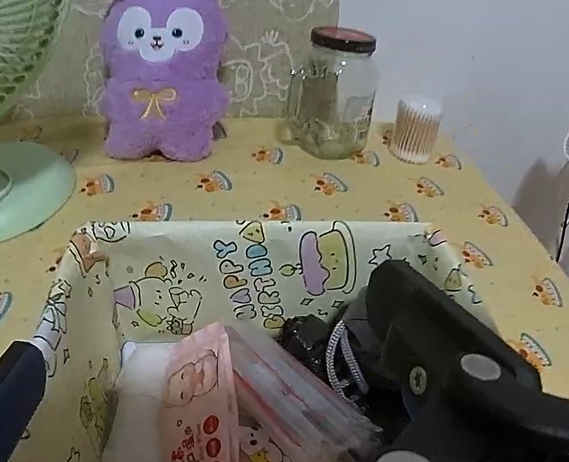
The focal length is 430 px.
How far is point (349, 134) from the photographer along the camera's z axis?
1.548ft

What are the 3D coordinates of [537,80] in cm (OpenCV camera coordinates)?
(44.4, -25.1, 61.9)

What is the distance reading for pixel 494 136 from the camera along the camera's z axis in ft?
2.197

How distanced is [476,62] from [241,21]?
0.360 meters

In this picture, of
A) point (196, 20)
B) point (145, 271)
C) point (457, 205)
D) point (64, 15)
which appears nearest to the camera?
point (145, 271)

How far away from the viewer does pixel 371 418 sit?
0.193 m

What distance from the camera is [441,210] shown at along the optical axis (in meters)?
0.431

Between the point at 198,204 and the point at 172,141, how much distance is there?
0.089 m

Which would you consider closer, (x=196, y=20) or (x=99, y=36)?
(x=196, y=20)

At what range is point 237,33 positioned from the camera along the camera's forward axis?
1.603 feet

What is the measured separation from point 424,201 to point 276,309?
26.0 cm

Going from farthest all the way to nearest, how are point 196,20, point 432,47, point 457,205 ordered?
point 432,47 → point 457,205 → point 196,20

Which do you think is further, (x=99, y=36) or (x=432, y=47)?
(x=432, y=47)

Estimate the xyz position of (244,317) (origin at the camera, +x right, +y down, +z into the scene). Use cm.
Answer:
(-2.2, 4.9, 24.1)

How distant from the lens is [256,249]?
219 mm

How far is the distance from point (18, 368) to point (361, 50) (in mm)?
425

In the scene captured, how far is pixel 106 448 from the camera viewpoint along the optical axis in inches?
6.98

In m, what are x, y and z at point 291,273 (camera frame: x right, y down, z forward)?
(0.004, 0.023, 0.230)

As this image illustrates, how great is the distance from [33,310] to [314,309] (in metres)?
0.197

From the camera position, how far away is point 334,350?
0.202 m

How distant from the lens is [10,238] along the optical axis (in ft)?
1.055

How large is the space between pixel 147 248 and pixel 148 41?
280mm

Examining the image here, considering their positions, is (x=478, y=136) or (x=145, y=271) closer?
(x=145, y=271)
